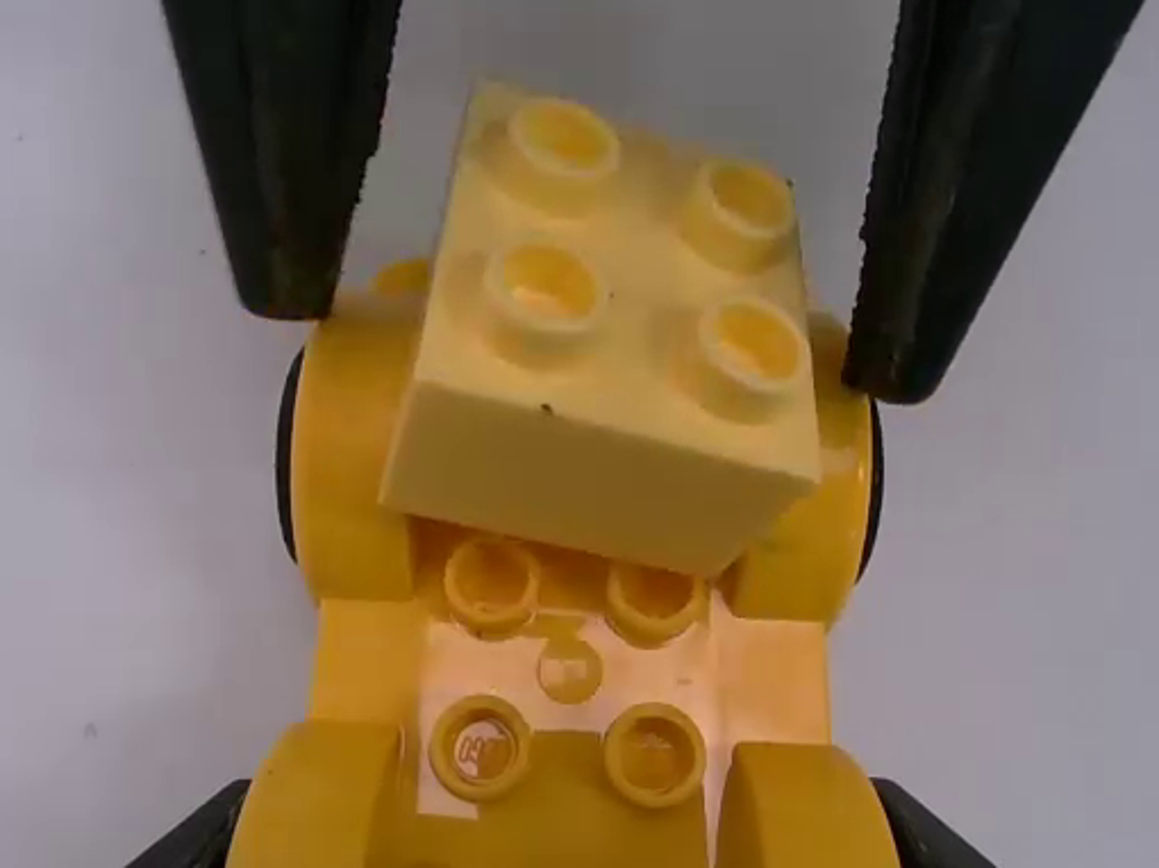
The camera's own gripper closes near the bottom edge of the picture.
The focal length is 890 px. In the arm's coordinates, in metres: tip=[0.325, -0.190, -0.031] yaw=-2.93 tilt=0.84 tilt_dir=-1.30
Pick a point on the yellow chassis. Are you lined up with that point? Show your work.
Yellow chassis: pixel (569, 669)
Spot straight below the gripper: (550, 836)
Error right in the image ≈ 0.003 m
Error up in the image ≈ 0.015 m
Image right, in the arm's axes = (cos(yaw), sin(yaw)) = (cos(-2.93), sin(-2.93)) = (-0.978, -0.210)
Image up, in the arm's axes = (-sin(yaw), cos(yaw)) = (0.210, -0.978)
Move = error right · image right + error up · image up = 0.003 · (-0.978, -0.210) + 0.015 · (0.210, -0.978) = (0.000, -0.015) m
New position = tip + move = (0.325, -0.190) + (0.000, -0.015) = (0.325, -0.205) m
Length of the move = √(0.000² + (-0.015)²) = 0.015 m
Lined up (within 0.02 m)? 0.015 < 0.02, so yes
